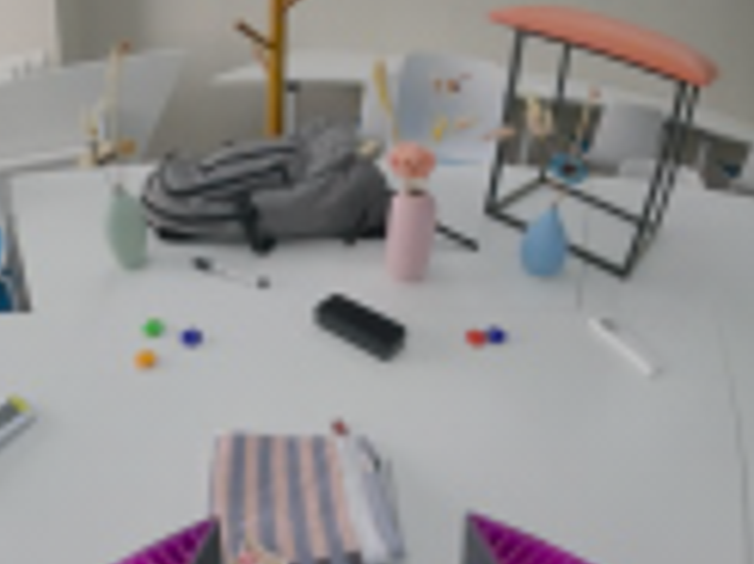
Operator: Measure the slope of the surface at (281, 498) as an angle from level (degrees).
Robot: 1°
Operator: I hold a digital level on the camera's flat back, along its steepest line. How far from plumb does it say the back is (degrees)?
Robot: 33°
